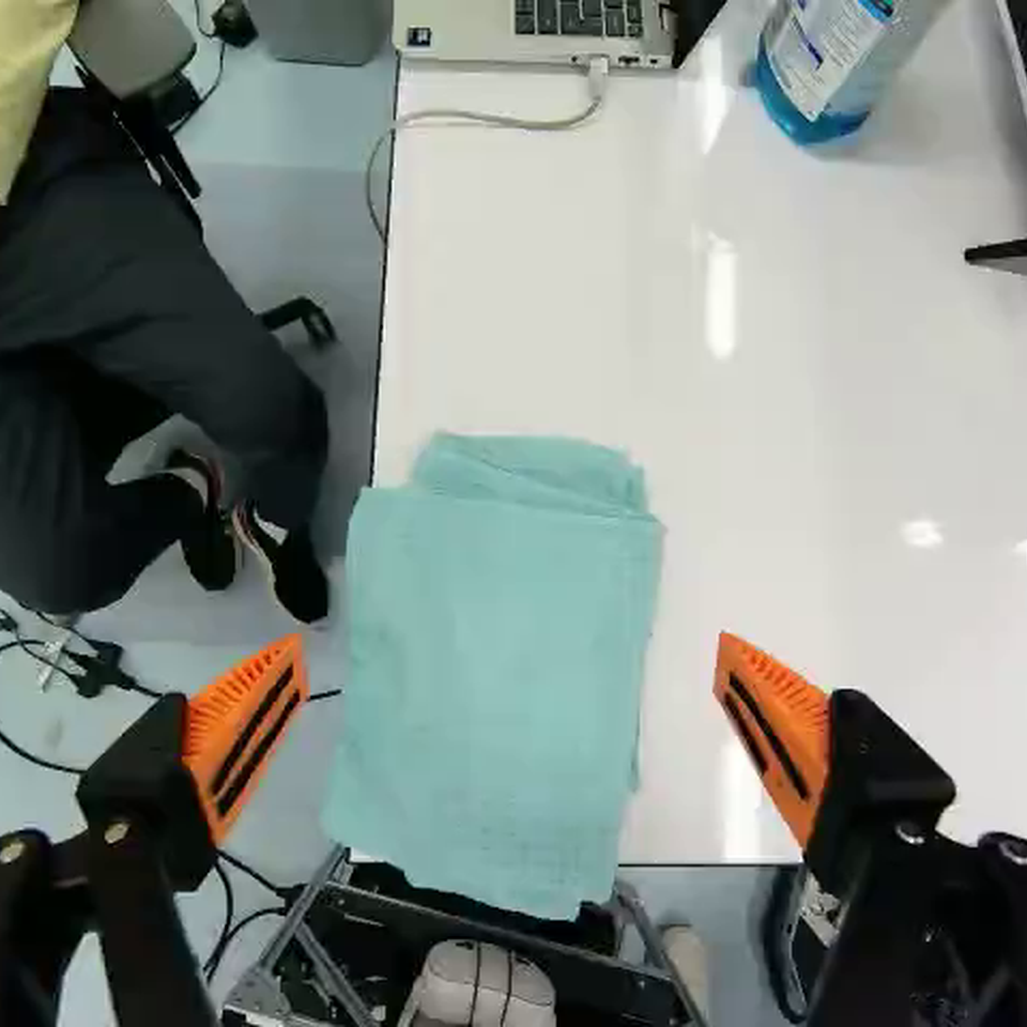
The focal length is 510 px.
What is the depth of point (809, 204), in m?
0.39
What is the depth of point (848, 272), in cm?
38.3
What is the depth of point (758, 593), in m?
0.34
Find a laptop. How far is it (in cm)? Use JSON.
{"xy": [523, 28], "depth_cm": 39.5}
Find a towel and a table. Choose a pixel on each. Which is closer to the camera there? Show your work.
Towel: at (493, 664), depth ≈ 31.3 cm
Table: at (824, 450), depth ≈ 35.9 cm
Comparison: 31.3 < 35.9
Closer: towel
